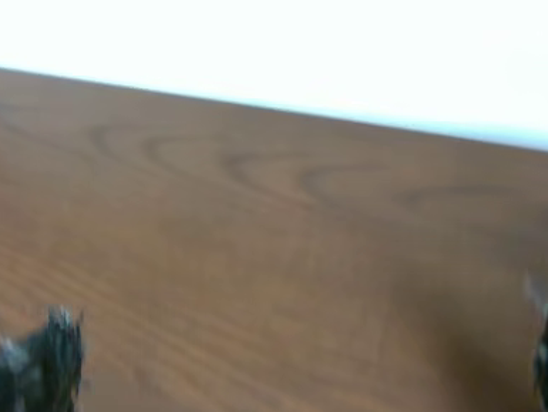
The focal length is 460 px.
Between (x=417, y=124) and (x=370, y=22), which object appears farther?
(x=417, y=124)

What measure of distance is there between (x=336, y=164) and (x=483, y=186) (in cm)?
15.1

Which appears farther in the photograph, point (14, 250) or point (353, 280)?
point (14, 250)

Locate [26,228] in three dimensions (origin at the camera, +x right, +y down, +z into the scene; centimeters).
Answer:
(-26.3, 2.4, 50.4)

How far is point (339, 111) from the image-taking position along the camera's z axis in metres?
0.540

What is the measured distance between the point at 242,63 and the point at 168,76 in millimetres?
124

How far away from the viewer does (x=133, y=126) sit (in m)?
0.602

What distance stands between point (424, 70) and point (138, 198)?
330mm

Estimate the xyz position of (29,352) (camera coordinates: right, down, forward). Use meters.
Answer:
(-0.043, 0.026, 0.083)

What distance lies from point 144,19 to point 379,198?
358 millimetres

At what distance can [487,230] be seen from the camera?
41.4 cm

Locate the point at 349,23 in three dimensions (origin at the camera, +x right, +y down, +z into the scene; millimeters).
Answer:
(76, -183, 454)

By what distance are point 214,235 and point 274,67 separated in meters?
0.212

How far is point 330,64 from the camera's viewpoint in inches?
19.58

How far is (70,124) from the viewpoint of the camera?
62.5cm

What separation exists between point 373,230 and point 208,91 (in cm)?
30.1

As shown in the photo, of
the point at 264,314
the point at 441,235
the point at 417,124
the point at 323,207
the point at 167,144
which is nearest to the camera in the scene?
the point at 264,314

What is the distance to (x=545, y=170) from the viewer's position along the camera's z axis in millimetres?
449

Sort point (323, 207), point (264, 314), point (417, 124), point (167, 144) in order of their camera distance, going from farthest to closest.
point (167, 144) > point (417, 124) > point (323, 207) > point (264, 314)

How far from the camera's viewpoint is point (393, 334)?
0.363 metres

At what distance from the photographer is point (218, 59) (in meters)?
0.558

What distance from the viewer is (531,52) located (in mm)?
401

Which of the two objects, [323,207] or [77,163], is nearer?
[323,207]
